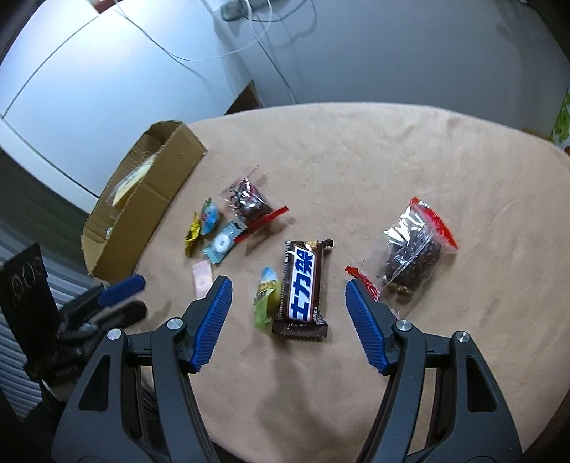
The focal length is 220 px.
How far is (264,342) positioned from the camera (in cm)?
15.9

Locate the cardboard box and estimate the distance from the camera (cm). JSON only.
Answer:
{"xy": [143, 199], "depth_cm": 24.3}

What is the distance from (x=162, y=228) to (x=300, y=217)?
0.650ft

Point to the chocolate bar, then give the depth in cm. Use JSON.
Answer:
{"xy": [303, 285], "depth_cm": 15.1}

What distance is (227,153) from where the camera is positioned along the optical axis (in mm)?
283

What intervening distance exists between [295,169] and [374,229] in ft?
0.34

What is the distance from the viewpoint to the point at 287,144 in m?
0.24

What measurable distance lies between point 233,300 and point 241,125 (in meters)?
0.25

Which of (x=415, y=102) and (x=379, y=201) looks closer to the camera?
(x=379, y=201)

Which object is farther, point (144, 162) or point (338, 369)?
point (144, 162)

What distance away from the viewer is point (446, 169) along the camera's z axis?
161mm

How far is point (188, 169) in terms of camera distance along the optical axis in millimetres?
292

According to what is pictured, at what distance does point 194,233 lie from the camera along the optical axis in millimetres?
225

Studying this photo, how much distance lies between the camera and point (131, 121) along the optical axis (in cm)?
37.2

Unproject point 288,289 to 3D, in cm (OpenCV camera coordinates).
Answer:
(0.1, 4.5, 15.2)

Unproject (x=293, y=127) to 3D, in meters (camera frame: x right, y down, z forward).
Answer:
(0.008, -0.122, 0.255)

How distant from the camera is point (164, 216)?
281mm

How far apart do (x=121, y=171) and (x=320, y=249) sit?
0.40 m

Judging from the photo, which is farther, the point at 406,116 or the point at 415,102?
the point at 415,102
